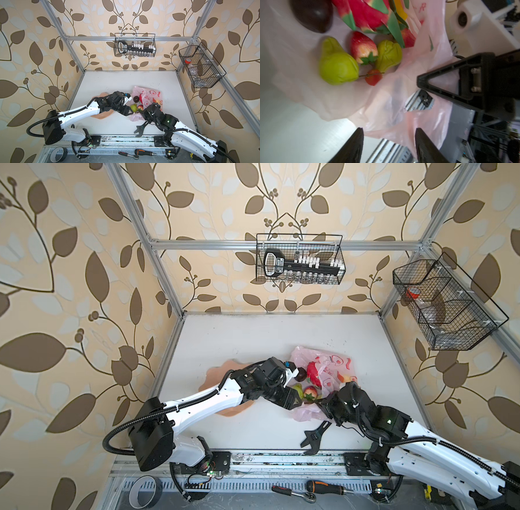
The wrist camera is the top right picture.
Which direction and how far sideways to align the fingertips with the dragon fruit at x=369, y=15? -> 3.4 cm to the left.
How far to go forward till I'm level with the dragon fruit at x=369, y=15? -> 12.5 cm.
